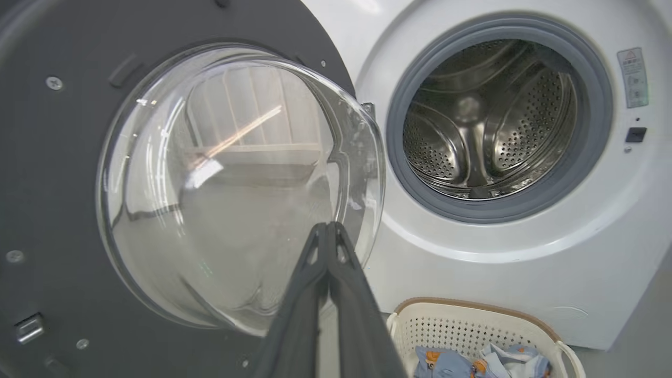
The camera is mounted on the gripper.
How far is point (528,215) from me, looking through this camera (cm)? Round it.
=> Maybe 45 cm.
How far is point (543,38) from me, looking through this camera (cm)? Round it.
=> Roughly 33 cm.
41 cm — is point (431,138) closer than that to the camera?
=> no
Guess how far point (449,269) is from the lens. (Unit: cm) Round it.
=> 52 cm or so.
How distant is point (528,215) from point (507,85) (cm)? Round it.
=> I get 34 cm.
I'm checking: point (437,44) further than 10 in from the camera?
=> yes
